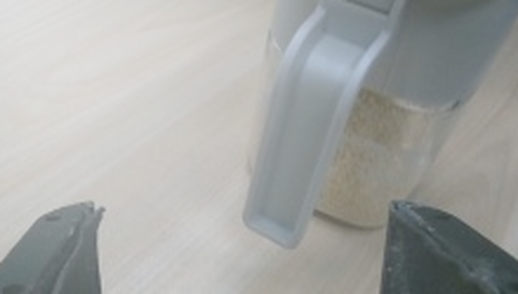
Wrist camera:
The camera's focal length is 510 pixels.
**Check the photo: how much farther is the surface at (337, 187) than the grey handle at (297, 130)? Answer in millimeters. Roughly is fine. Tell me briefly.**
Depth difference is 45 millimeters.

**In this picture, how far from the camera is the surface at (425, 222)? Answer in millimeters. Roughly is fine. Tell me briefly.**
Close to 95 millimeters.

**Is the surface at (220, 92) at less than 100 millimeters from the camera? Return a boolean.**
false

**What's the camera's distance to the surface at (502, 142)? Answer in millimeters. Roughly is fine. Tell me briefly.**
The surface at (502, 142) sits about 271 millimeters away.

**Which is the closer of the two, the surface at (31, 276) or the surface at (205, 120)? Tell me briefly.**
Closer: the surface at (31, 276)

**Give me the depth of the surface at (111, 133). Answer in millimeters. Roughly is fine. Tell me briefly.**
Its depth is about 236 millimeters.

